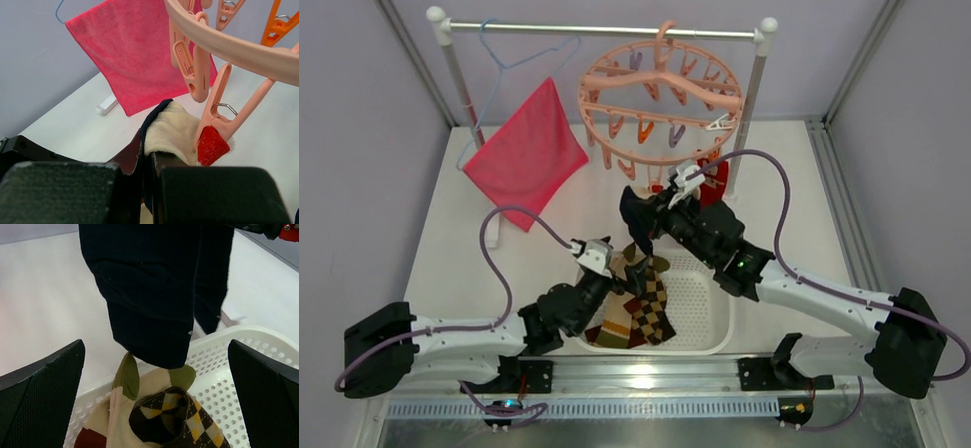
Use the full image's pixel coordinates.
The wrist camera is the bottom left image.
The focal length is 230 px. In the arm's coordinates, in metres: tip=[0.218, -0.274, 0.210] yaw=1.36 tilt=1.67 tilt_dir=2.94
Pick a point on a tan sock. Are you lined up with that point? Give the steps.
Tan sock: pixel (119, 436)
Where the gripper would land if it went straight down: (141, 438)
Offset right in the image ~ -0.024 m
Offset up in the image ~ -0.007 m
Image right, in the arm's axes = (cos(yaw), sin(yaw)) = (cos(1.36), sin(1.36)) = (0.209, 0.978)
Image up, in the arm's axes = (-sin(yaw), cos(yaw)) = (-0.978, 0.209)
Move = offset right * image right + offset up * image up = -0.024 * (0.209, 0.978) + (-0.007) * (-0.978, 0.209) = (0.002, -0.025) m
New position = tip + move = (0.218, -0.274) + (0.002, -0.025) = (0.220, -0.299) m
Length of the move = sqrt(0.002**2 + (-0.025)**2) = 0.025 m
Lined up (within 0.02 m)? 0.025 >= 0.02, so no
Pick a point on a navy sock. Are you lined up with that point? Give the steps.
Navy sock: pixel (149, 283)
Where the gripper would land if it went straight down: (141, 438)
Offset right in the image ~ -0.008 m, after correcting for the viewing angle (in raw pixels, the point is right of the landing spot)
Offset up in the image ~ 0.036 m
Image right, in the arm's axes = (cos(yaw), sin(yaw)) = (cos(1.36), sin(1.36)) = (0.209, 0.978)
Image up, in the arm's axes = (-sin(yaw), cos(yaw)) = (-0.978, 0.209)
Move = offset right * image right + offset up * image up = -0.008 * (0.209, 0.978) + 0.036 * (-0.978, 0.209) = (-0.037, 0.000) m
New position = tip + move = (0.218, -0.274) + (-0.037, 0.000) = (0.181, -0.274) m
Length of the move = sqrt((-0.037)**2 + 0.000**2) = 0.037 m
Lined up (within 0.02 m)? 0.037 >= 0.02, so no
